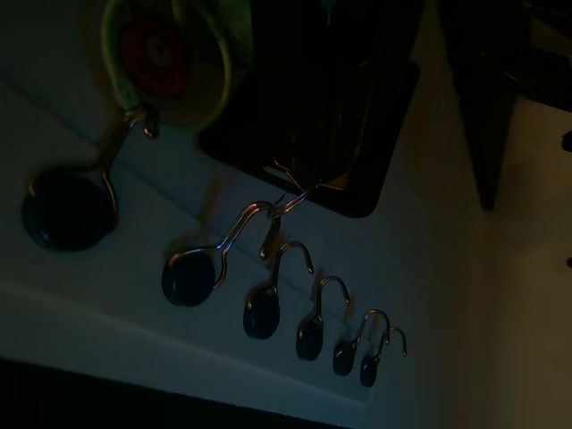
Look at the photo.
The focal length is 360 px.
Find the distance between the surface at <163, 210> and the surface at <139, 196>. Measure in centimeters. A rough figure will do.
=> 1 cm
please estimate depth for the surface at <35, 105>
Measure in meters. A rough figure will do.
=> 0.10 m
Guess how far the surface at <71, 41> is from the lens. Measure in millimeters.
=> 110 mm
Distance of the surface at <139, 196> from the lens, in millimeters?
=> 132 mm
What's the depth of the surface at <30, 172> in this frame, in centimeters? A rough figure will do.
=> 10 cm
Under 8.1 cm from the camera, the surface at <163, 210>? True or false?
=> false
